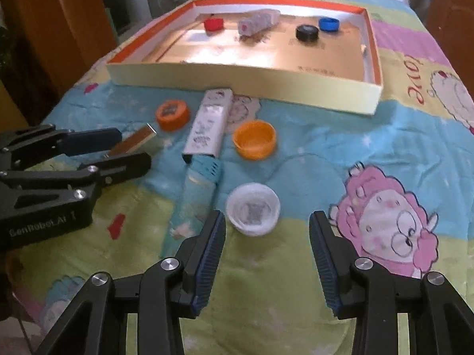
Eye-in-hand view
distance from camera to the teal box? 14.4 cm
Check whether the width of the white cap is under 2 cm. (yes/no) no
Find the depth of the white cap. 14.2 cm
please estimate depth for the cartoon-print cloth 13.6 cm
